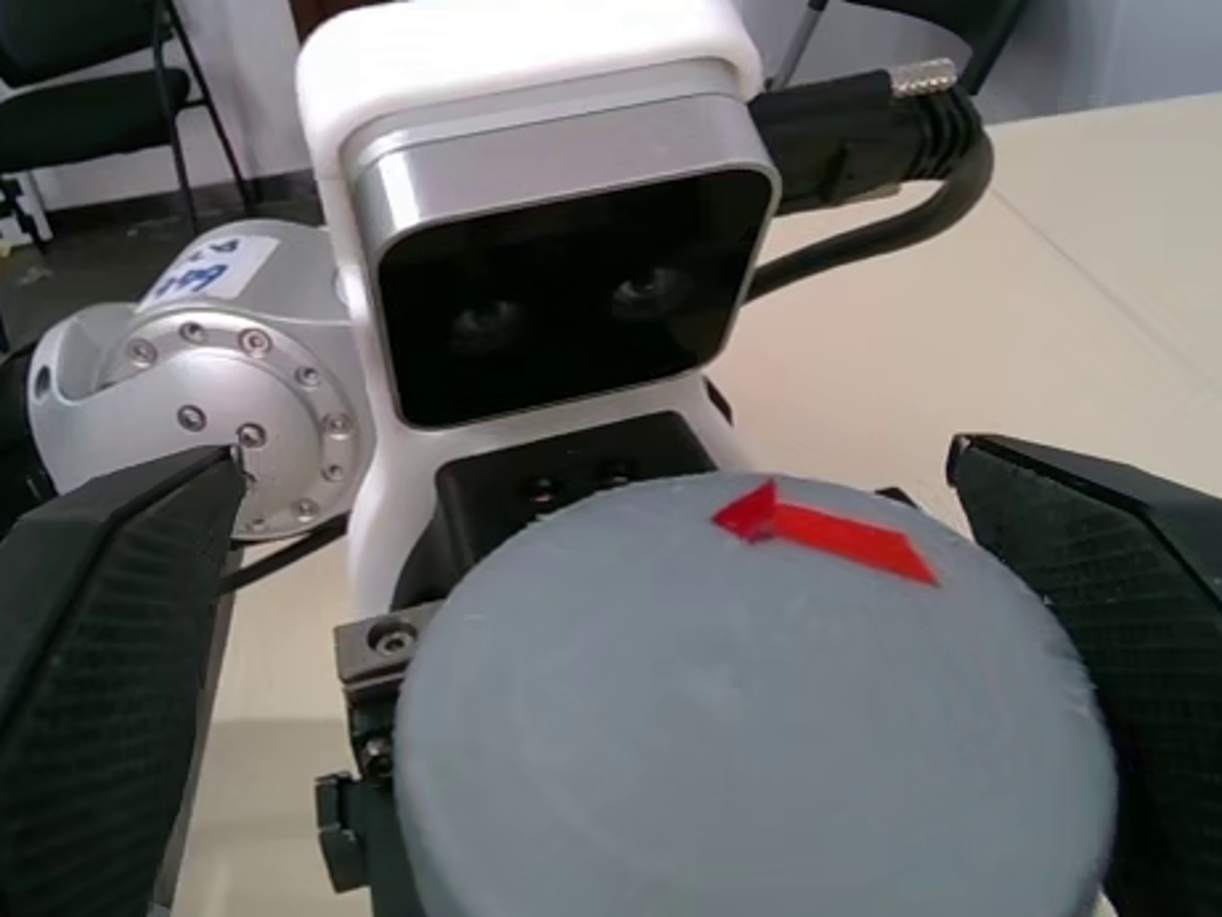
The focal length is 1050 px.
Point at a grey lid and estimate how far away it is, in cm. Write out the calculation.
Position in the image: (722, 783)
Edge pixels: (398, 751), (1109, 751)
Size in pixels = 1109 - 398 = 711 px
Actual size ≈ 4.4 cm
Distance = focal length * actual size / size in pixels = 1050 * 4.4 / 711 = 6.5 cm
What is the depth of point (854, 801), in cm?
6.1
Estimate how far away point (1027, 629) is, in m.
0.070
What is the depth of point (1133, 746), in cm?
7.3
